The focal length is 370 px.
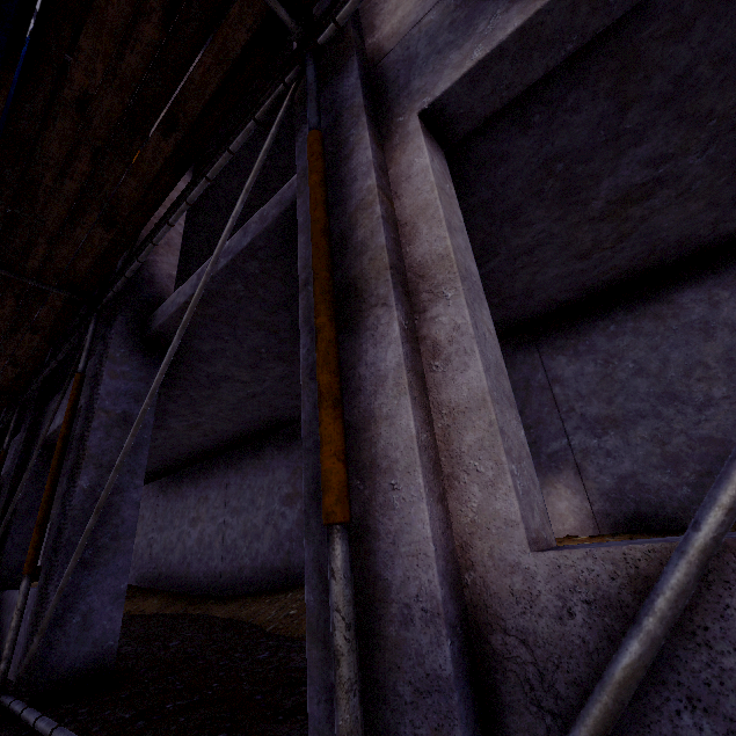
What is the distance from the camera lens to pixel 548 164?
299cm

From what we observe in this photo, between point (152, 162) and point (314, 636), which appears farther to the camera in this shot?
point (152, 162)

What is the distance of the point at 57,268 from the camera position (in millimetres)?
4150

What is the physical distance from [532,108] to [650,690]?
311cm

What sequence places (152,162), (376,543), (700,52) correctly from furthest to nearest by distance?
(152,162)
(700,52)
(376,543)

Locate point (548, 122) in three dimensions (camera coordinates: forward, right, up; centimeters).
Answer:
(268, 130, 177)

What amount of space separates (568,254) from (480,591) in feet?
12.7

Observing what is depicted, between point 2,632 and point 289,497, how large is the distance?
435 cm

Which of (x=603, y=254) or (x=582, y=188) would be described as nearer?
(x=582, y=188)

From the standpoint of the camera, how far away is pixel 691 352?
4.17 m

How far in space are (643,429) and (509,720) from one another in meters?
4.25

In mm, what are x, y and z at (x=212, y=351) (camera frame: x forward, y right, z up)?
(5122, -2146, 221)

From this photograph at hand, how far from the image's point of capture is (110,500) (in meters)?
3.90

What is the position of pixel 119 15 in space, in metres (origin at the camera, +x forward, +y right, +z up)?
(2.33, -1.56, 2.22)

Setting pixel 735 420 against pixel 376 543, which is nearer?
pixel 376 543

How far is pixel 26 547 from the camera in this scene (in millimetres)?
5951

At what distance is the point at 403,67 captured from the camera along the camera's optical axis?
2.29 meters

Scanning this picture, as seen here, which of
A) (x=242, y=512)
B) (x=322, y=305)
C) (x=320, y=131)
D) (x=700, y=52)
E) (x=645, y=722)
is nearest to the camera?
(x=645, y=722)

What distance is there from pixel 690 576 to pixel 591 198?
3.57 m

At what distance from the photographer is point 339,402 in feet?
4.53

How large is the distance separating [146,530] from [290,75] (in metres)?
13.3

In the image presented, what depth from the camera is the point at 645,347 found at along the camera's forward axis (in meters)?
4.47

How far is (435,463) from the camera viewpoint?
4.48 ft
